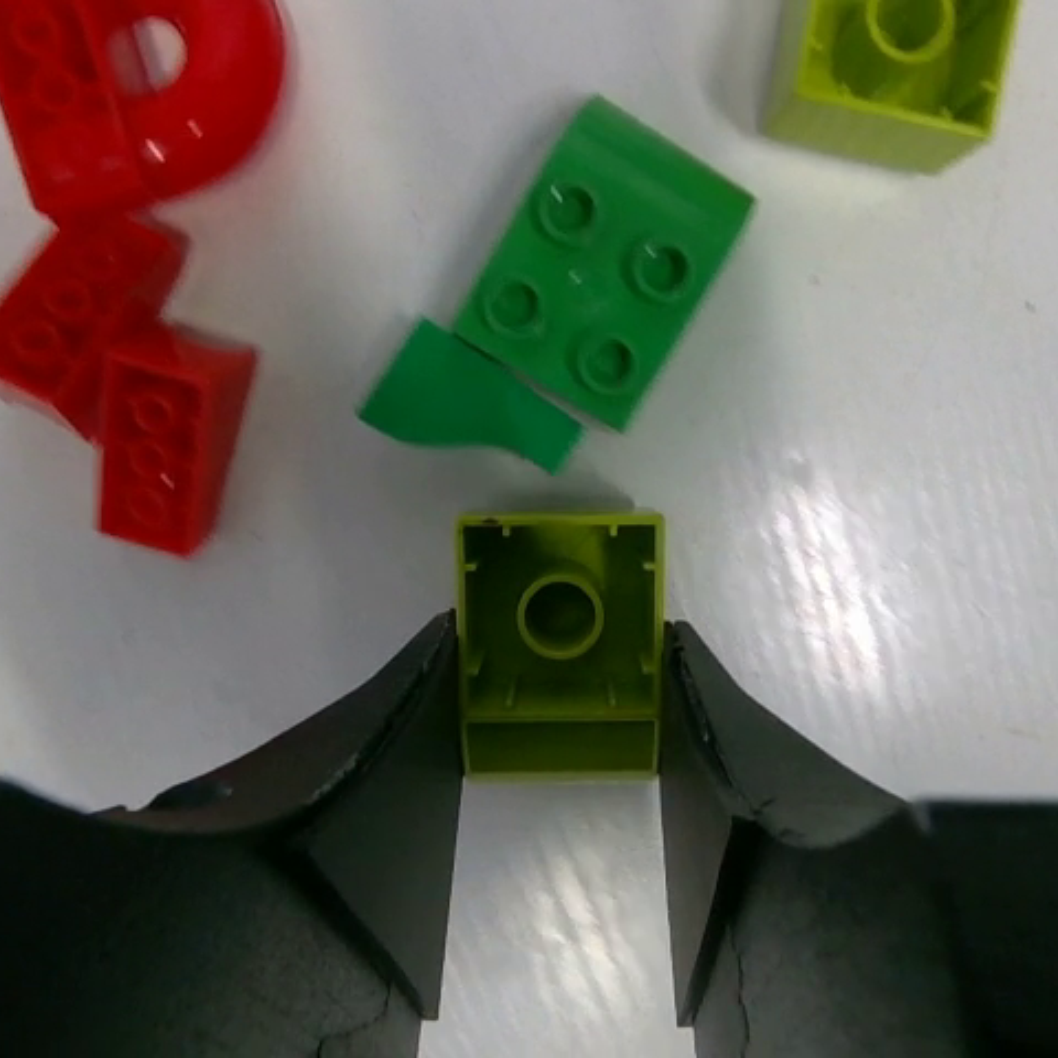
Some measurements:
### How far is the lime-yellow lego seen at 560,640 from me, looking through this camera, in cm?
13.8cm.

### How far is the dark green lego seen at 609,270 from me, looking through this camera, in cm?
12.8cm.

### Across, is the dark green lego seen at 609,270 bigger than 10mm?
Yep.

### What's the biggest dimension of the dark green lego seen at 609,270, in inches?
1.7in.

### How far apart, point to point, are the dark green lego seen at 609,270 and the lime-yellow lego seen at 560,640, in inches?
2.3in.

